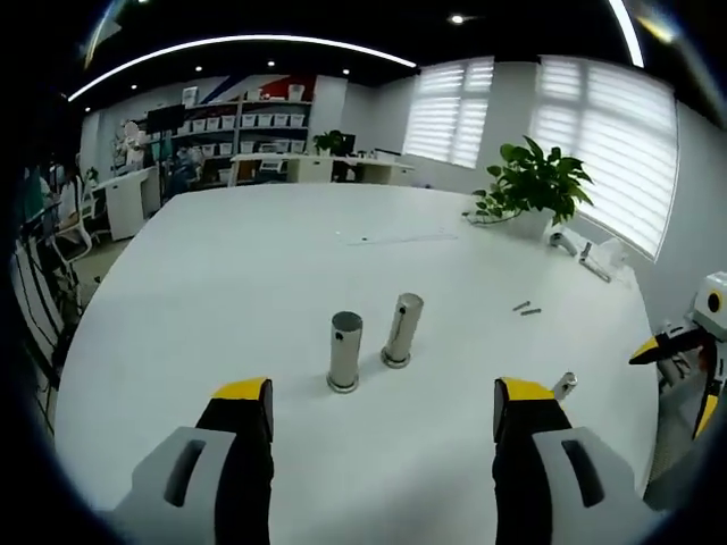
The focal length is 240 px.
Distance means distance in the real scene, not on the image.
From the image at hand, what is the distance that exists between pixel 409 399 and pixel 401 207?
2.030 feet

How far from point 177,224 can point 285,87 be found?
4.962 metres

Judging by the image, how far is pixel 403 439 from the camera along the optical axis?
0.457 ft

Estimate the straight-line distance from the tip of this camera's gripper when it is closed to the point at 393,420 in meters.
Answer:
0.059

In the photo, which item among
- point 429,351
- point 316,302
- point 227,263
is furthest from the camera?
point 227,263

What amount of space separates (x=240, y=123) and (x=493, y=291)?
199.29 inches

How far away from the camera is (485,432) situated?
147mm

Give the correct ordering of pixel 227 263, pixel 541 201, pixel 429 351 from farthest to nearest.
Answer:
pixel 541 201 → pixel 227 263 → pixel 429 351

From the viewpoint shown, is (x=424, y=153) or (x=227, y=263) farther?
(x=424, y=153)

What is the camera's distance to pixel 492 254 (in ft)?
1.617

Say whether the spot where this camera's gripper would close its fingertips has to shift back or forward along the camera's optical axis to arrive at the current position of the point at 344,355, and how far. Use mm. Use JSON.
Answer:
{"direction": "forward", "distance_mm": 35}

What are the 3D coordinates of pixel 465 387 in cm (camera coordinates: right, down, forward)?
(7.5, 9.7, 18.6)

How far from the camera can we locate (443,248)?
1.528ft

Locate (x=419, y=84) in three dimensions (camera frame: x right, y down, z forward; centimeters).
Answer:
(70.4, -340.6, 319.6)

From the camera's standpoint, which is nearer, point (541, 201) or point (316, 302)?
point (316, 302)

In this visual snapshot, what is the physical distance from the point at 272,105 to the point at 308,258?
4.971 metres

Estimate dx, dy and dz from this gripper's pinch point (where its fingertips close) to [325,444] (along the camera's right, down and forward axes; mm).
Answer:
(-39, 51, 12)

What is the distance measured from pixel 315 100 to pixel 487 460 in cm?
548.4

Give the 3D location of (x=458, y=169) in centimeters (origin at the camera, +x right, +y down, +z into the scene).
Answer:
(107.0, -147.0, 292.7)

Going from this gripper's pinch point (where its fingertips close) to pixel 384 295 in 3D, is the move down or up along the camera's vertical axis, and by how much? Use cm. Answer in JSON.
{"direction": "up", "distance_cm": 3.7}

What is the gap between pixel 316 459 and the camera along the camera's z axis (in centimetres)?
11.7

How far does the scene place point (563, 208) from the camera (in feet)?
2.110

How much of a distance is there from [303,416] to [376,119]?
5460 mm

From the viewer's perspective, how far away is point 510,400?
8.2 cm

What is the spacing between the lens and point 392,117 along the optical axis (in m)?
3.944

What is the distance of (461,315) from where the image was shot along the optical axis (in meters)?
0.280

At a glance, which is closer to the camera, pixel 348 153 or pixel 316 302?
pixel 316 302
